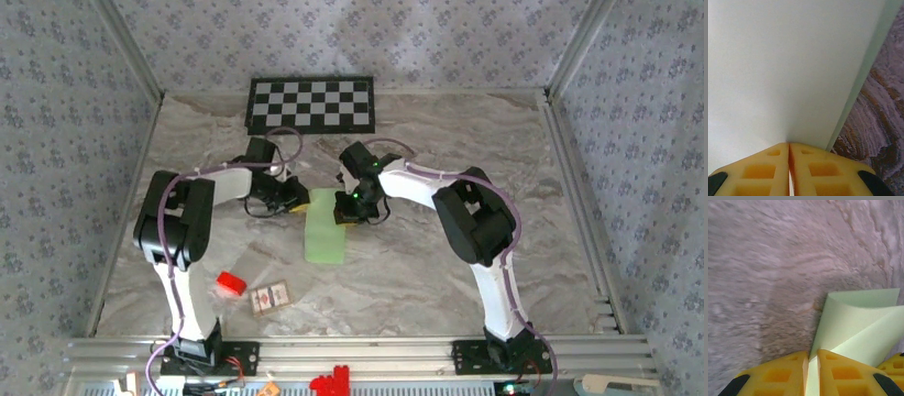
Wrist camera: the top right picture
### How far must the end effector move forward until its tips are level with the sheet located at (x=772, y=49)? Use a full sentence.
The gripper's remaining advance to be level with the sheet located at (x=772, y=49) is 0.5 cm.

